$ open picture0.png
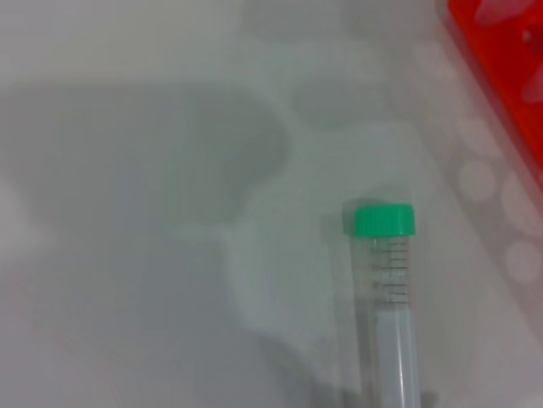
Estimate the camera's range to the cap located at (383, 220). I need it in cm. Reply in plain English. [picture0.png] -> The distance from the camera to the cap located at (383, 220) is 18.3 cm.
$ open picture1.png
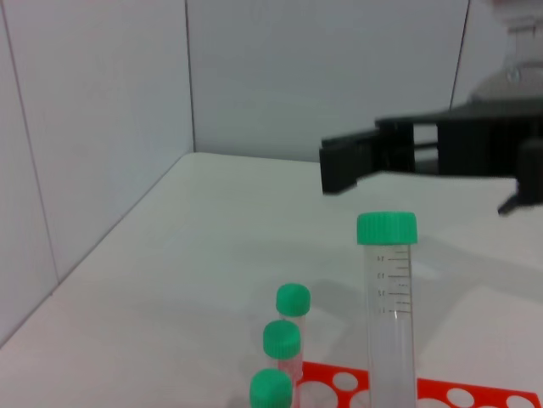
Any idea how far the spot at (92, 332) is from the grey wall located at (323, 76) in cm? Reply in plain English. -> The real-world distance between the spot at (92, 332) and the grey wall located at (323, 76) is approximately 46.3 cm.
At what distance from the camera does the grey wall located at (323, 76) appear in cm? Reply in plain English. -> The distance between the lens and the grey wall located at (323, 76) is 72.5 cm.
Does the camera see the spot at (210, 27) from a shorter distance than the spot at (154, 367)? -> no
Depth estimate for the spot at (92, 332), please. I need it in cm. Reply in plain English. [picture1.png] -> The spot at (92, 332) lies at roughly 44.5 cm from the camera.
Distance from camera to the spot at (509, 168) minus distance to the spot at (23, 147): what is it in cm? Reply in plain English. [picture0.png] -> The depth gap between the spot at (23, 147) and the farther spot at (509, 168) is 4.1 cm.
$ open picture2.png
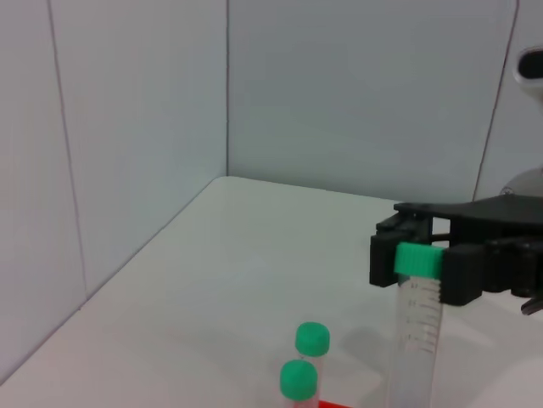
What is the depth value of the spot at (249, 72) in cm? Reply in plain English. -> From the viewpoint of this photo, the spot at (249, 72) is 74.7 cm away.
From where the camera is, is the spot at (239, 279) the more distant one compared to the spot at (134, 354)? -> yes
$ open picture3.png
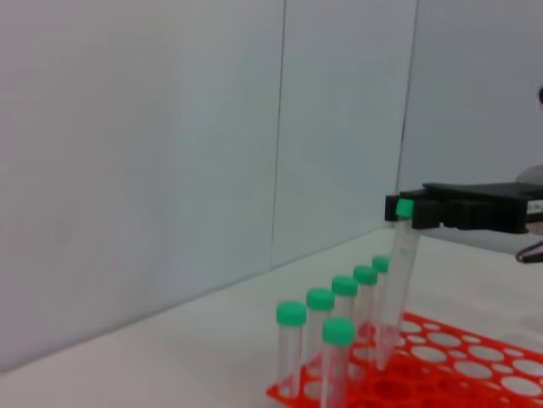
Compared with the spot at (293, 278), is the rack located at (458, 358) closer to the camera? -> yes
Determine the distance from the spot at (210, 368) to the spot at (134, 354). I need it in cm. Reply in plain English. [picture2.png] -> The direct distance between the spot at (210, 368) and the spot at (134, 354) works out to 6.8 cm.
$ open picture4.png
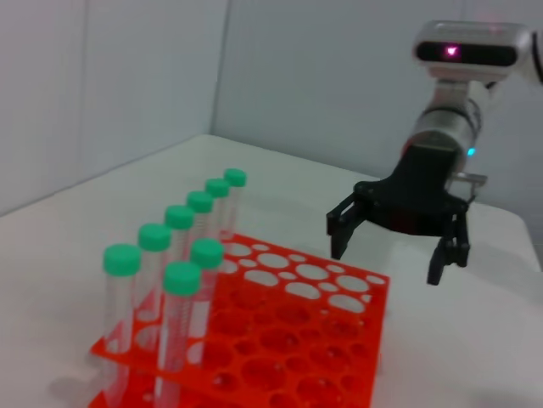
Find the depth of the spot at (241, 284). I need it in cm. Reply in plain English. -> In camera coordinates, the spot at (241, 284) has a depth of 41.4 cm.
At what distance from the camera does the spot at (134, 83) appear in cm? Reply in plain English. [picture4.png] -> The spot at (134, 83) sits 70.0 cm from the camera.
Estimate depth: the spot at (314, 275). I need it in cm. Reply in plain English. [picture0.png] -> The spot at (314, 275) is at a depth of 19.1 cm.
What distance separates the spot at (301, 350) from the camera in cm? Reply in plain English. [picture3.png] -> The spot at (301, 350) appears at a camera distance of 36.1 cm.
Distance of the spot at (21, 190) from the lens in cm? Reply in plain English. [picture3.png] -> The spot at (21, 190) sits 44.3 cm from the camera.
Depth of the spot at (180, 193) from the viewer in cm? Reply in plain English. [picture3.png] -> The spot at (180, 193) sits 58.0 cm from the camera.
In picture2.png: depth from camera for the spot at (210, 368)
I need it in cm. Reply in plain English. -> Looking through the camera, the spot at (210, 368) is about 44.4 cm away.
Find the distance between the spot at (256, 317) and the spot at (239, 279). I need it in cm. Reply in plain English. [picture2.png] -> The direct distance between the spot at (256, 317) and the spot at (239, 279) works out to 6.7 cm.
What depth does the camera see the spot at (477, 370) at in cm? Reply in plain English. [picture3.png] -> The spot at (477, 370) is at a depth of 44.0 cm.
